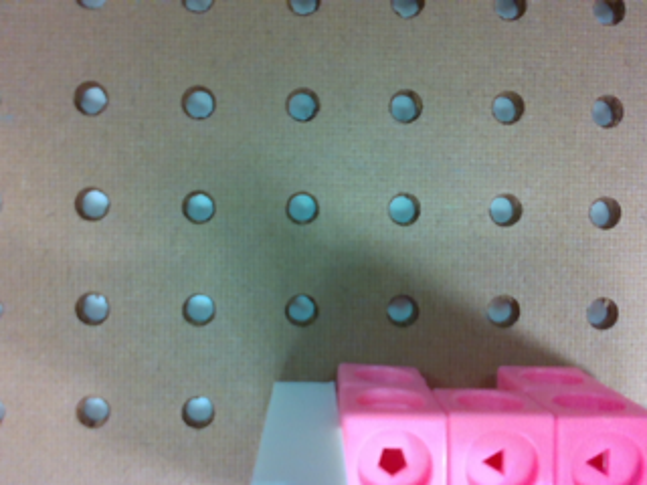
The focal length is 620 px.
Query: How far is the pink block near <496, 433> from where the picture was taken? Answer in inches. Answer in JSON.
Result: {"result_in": 4.7}
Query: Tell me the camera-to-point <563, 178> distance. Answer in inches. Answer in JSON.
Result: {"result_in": 6.1}
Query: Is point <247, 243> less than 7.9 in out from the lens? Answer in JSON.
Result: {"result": true}
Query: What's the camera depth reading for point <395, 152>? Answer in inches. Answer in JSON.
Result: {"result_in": 6.1}
